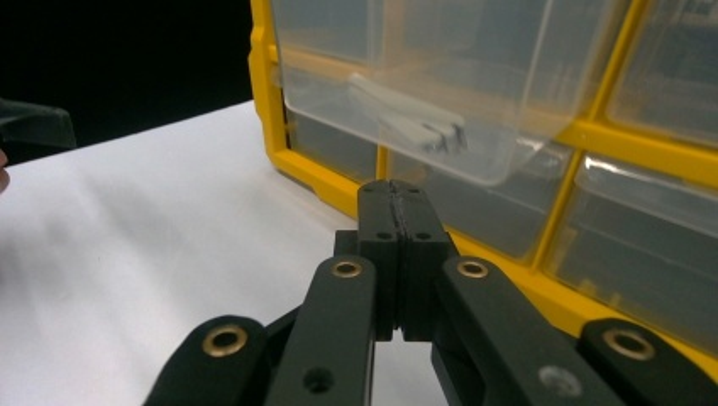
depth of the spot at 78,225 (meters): 0.290
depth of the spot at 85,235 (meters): 0.280
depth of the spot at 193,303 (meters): 0.229
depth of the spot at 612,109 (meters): 0.157
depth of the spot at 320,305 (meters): 0.063
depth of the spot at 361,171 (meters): 0.291
